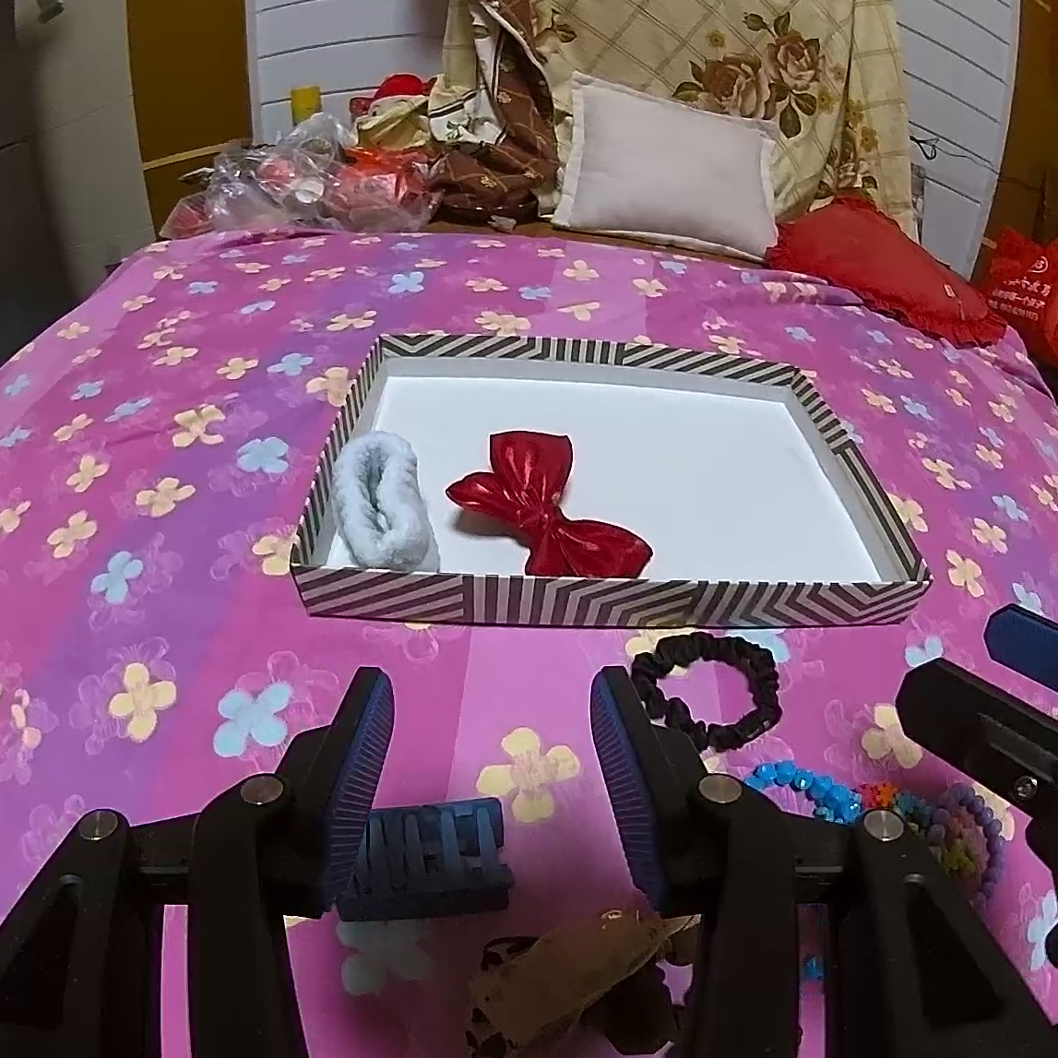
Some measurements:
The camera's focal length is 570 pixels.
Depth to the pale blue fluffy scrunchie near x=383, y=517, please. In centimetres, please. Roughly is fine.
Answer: ~26 cm
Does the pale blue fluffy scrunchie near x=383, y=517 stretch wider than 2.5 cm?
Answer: yep
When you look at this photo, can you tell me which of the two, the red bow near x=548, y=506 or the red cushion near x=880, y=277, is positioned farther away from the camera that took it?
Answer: the red cushion
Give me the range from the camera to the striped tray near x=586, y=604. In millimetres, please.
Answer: ~247 mm
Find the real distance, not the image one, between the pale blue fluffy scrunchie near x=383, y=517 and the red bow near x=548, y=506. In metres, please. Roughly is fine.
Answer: ~0.09 m
